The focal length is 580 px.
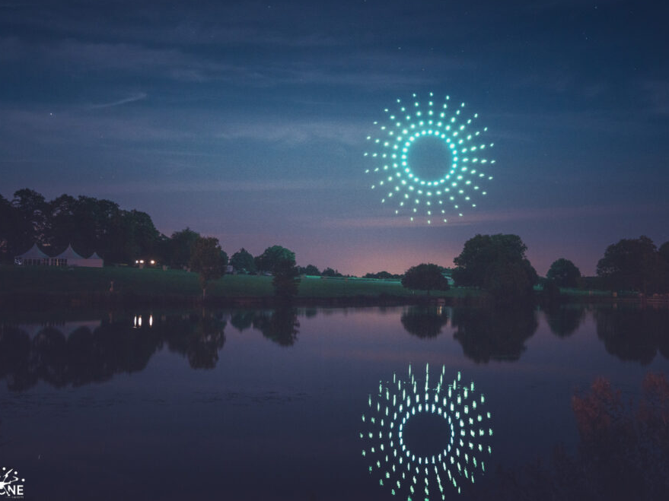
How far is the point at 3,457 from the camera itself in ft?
36.4

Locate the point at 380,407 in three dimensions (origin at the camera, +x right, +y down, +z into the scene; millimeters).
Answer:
(1266, 4338, 15911)

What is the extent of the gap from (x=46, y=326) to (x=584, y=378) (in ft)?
99.9

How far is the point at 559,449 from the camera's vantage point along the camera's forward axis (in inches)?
426

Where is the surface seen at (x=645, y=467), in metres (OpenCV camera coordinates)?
(5.23, 3.67, 9.54)

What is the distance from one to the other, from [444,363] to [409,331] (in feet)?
48.0

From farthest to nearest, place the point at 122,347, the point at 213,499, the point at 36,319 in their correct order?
the point at 36,319
the point at 122,347
the point at 213,499

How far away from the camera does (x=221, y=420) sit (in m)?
14.3

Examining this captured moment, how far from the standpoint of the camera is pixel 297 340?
31.1 metres

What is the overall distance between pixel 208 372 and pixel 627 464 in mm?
14900

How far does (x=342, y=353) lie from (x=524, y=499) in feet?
57.6

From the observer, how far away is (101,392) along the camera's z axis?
1704cm

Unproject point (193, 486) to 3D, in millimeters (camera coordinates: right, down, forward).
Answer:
(-2388, 4026, 9896)

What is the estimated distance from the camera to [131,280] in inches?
2934

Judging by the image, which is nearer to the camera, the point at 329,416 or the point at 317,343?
the point at 329,416

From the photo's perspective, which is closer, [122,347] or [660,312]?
[122,347]

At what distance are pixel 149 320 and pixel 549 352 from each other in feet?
89.9

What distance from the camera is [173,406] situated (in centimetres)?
1559

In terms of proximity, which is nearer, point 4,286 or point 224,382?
point 224,382

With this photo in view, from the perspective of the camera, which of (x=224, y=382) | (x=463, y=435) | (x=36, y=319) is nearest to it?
(x=463, y=435)

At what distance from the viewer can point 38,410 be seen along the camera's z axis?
14.7 metres

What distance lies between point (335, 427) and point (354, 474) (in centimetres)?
310

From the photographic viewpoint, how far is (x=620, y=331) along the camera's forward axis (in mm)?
39409
